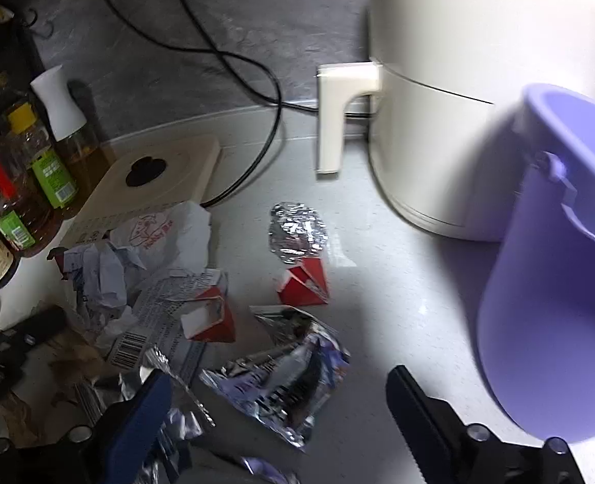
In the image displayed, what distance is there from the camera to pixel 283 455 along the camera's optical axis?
158 millimetres

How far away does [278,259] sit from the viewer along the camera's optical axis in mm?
272

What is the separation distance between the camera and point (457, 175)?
213 millimetres

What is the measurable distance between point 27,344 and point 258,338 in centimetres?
15.7

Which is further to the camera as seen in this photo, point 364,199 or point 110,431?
point 364,199

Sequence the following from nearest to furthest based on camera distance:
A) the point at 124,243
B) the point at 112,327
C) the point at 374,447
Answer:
the point at 374,447 < the point at 112,327 < the point at 124,243

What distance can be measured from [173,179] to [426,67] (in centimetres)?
28.3

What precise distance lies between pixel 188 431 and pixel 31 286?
30.7 centimetres

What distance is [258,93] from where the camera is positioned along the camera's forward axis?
14.99 inches

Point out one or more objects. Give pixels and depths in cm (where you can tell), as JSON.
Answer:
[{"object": "foil ball", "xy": [297, 235], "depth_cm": 24.9}, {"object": "cream air fryer", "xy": [473, 86], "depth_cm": 16.5}, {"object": "purple bucket", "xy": [586, 281]}]

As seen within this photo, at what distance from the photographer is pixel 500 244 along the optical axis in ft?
0.85

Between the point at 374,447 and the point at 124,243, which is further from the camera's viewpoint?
the point at 124,243

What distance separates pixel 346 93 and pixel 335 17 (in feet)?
0.53

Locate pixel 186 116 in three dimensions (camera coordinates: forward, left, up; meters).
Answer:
(0.411, 0.155, 0.185)

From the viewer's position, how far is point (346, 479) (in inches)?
5.67

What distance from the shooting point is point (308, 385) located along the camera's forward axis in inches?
6.57

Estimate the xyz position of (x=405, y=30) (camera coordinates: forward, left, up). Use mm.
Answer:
(175, -77, 150)

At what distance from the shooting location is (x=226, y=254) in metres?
0.28
